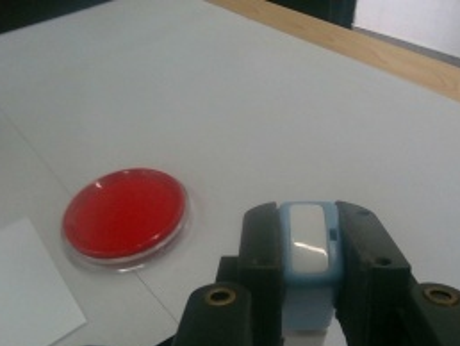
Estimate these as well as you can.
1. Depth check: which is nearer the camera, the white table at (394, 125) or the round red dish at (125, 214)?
The round red dish
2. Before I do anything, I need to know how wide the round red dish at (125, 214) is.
~0.08 m
